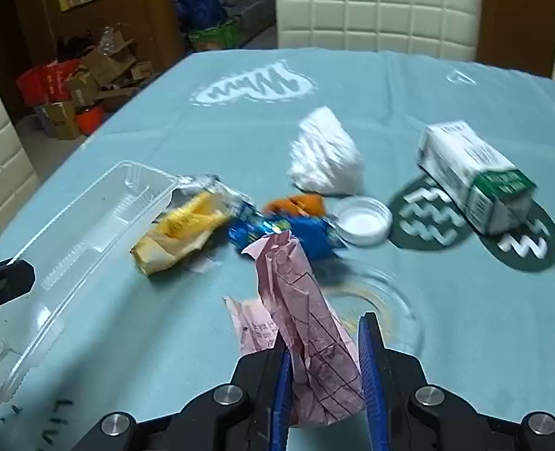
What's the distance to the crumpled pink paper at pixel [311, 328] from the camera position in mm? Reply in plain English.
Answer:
The depth is 109mm.
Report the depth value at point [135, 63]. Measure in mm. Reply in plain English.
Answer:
It's 2142mm away.
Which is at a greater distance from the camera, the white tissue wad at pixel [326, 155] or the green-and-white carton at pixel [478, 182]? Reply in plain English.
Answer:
The white tissue wad is further away.
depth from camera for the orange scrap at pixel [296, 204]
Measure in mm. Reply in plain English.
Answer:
Around 265mm.
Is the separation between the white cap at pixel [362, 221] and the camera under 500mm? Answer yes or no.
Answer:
Yes
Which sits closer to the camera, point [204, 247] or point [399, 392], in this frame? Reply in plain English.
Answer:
Closer: point [399, 392]
